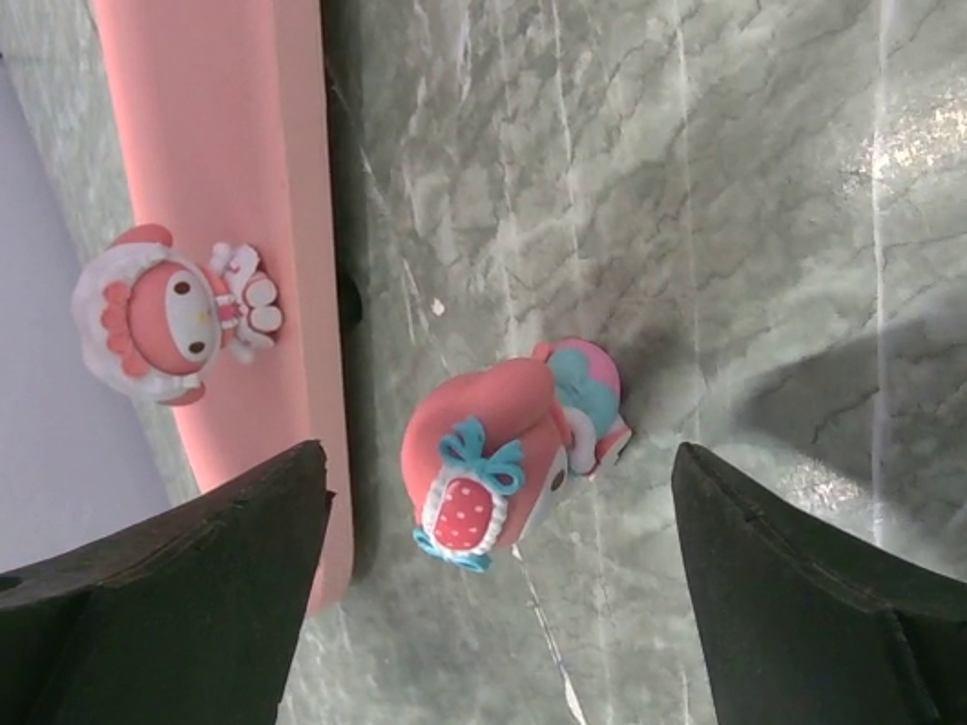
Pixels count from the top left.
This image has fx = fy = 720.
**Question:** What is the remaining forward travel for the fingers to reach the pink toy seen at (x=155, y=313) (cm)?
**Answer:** The pink toy seen at (x=155, y=313) is 7.5 centimeters ahead.

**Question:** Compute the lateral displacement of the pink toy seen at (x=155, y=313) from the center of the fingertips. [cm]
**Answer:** Something like 11.1 centimeters to the left.

